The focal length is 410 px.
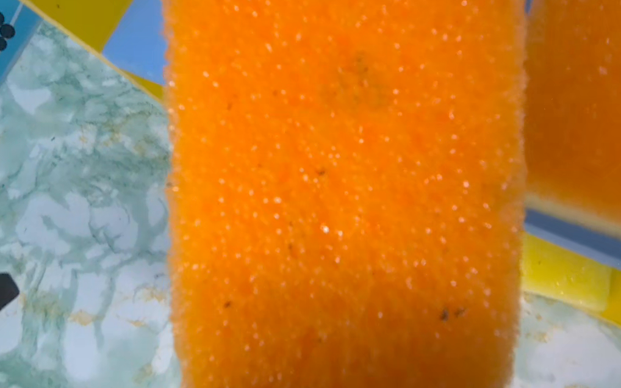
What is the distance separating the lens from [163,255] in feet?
1.127

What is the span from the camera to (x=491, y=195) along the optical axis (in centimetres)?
7.3

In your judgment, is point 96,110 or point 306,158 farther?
point 96,110

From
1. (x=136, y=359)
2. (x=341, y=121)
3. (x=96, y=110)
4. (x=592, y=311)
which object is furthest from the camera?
(x=96, y=110)

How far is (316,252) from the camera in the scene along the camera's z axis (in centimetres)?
7.4

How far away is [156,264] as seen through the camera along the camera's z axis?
0.343m

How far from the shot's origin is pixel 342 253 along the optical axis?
0.241 ft

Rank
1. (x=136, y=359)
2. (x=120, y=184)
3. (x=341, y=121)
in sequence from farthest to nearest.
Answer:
(x=120, y=184) > (x=136, y=359) > (x=341, y=121)

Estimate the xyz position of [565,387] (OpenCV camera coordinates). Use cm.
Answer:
(15.0, 10.5, 24.0)

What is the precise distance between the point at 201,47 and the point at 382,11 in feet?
0.108

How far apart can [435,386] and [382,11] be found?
0.210 feet

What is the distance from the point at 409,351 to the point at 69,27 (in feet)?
0.734

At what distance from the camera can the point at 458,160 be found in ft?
0.238

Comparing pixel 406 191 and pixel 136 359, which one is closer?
pixel 406 191

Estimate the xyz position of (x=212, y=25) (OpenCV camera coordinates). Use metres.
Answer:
(-0.017, -0.028, 0.072)

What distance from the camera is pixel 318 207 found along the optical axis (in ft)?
0.239

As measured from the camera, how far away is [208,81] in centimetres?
7.3

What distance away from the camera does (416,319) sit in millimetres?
75

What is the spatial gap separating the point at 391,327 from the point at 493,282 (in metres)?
0.020

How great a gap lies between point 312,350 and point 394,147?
0.037m

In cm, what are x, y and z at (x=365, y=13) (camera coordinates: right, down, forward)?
(1.0, -3.0, 7.0)

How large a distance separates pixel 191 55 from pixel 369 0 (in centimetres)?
3.3

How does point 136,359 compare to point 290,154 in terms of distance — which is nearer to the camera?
point 290,154
